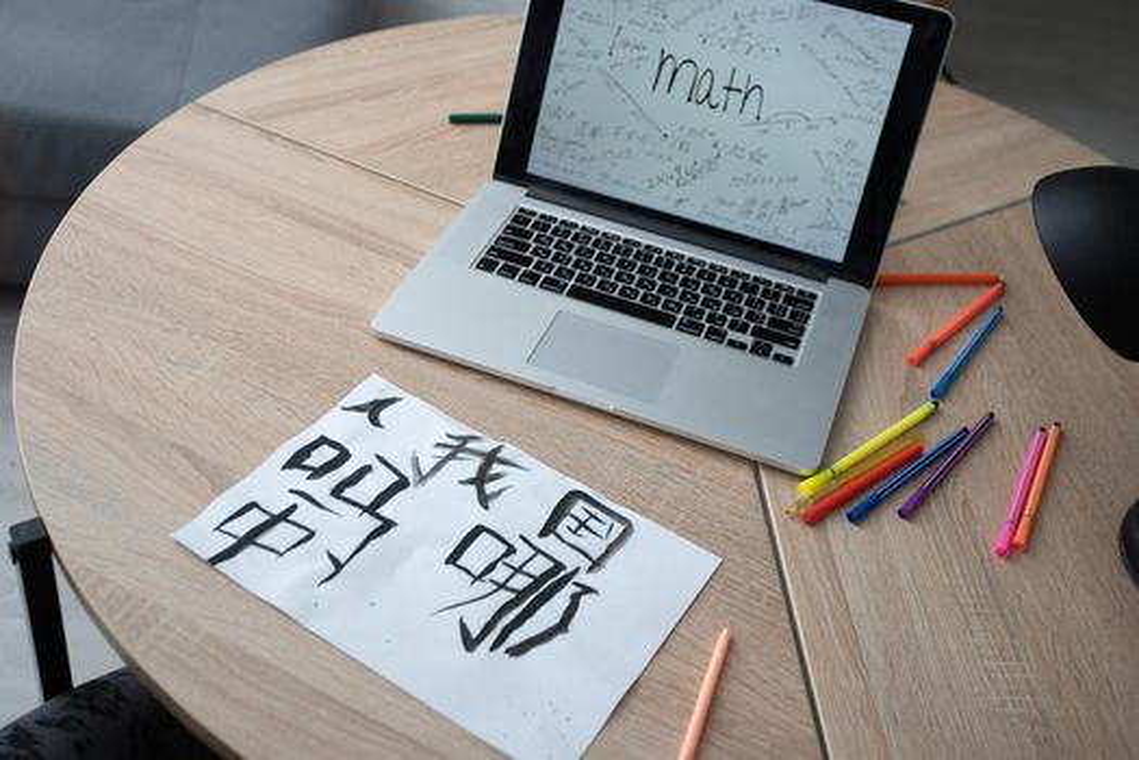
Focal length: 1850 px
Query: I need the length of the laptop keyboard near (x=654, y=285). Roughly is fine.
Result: close to 0.3 metres
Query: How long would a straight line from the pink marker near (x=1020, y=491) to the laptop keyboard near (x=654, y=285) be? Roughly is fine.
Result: Best guess: 0.3 metres.
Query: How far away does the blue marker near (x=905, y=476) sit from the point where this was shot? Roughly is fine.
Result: The camera is 1.4 metres from the blue marker near (x=905, y=476).
